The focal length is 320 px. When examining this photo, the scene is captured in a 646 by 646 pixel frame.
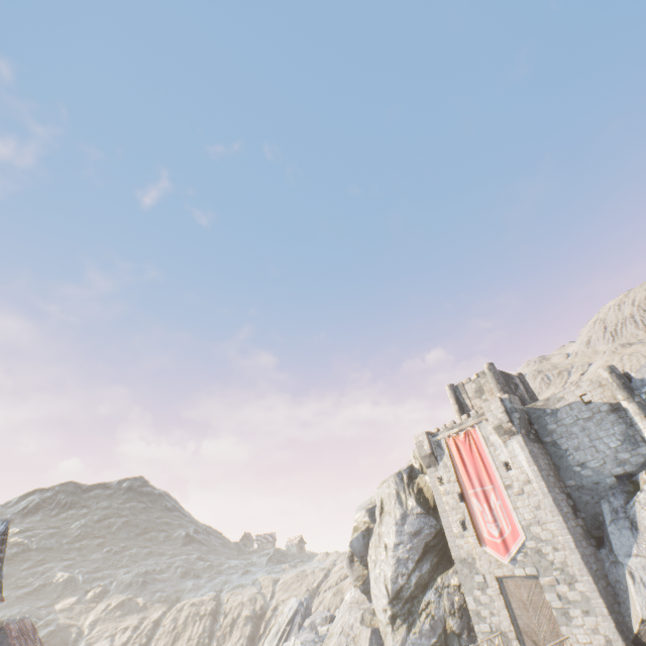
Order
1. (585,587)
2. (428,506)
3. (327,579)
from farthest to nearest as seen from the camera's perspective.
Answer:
1. (327,579)
2. (428,506)
3. (585,587)

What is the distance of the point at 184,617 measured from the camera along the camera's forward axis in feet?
176

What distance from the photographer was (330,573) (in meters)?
64.6

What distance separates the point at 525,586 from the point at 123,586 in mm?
78395

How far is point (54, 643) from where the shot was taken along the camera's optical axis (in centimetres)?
4822

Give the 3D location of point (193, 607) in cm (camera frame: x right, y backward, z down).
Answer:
(-2265, -5641, 4962)

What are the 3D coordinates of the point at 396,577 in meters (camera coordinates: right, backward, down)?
(6.33, -27.94, 22.04)

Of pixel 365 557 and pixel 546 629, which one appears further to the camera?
pixel 365 557

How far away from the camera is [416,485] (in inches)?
1260

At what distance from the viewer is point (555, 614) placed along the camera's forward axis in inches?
760

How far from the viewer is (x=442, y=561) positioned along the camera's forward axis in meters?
27.4

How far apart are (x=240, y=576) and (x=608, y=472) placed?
8174cm

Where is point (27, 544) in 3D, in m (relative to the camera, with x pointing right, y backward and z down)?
(-72.10, -78.88, 54.10)

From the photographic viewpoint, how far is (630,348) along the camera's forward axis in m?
56.2

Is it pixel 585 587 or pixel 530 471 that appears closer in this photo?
pixel 585 587

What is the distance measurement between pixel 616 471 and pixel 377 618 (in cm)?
2600

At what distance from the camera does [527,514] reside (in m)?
21.8

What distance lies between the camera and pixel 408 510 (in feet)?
98.5

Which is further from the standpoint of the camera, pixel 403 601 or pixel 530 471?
pixel 403 601

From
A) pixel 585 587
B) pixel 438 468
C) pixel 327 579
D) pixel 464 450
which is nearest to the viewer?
pixel 585 587

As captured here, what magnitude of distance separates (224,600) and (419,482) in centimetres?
5417

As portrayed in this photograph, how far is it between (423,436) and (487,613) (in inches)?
481

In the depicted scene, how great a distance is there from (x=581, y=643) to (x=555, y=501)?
704cm
